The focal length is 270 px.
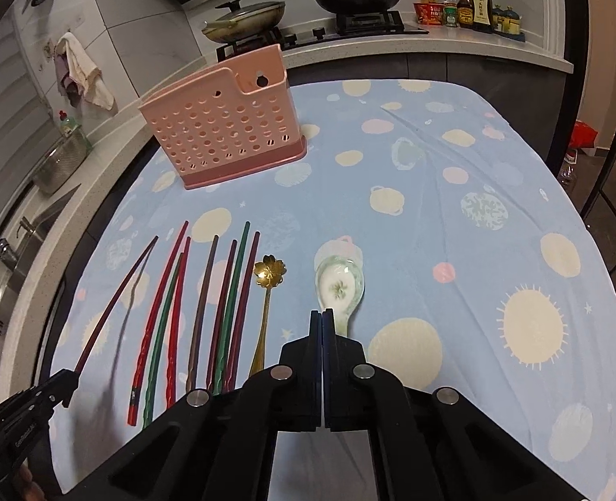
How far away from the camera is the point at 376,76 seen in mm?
614

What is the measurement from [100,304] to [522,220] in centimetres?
49.0

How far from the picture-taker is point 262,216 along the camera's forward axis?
0.908ft

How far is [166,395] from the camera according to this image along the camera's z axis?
17.9 centimetres

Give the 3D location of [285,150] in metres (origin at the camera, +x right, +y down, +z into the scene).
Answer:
(-0.029, -0.126, 0.320)

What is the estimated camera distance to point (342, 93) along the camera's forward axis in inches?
16.61

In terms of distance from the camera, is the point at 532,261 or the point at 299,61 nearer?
the point at 532,261

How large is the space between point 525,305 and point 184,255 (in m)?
0.328

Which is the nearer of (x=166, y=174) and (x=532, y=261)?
(x=532, y=261)

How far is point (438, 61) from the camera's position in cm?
54.5

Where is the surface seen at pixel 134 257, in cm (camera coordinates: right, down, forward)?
(-22.7, 0.9, 29.6)

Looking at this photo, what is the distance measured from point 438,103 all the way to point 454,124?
76mm

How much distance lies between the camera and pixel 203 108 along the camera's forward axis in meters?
0.259

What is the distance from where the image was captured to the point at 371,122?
0.348 metres

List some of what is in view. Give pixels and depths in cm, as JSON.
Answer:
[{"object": "gold spoon", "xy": [268, 284], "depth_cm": 22.2}, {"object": "pale blue cloth", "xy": [429, 170], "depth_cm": 26.1}, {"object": "white spoon", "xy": [340, 285], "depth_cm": 19.4}, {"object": "pink basket", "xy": [230, 123], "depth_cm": 28.1}]

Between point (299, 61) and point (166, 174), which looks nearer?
point (166, 174)

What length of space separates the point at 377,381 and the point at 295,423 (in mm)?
26

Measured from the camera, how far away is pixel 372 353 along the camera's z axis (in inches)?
6.64
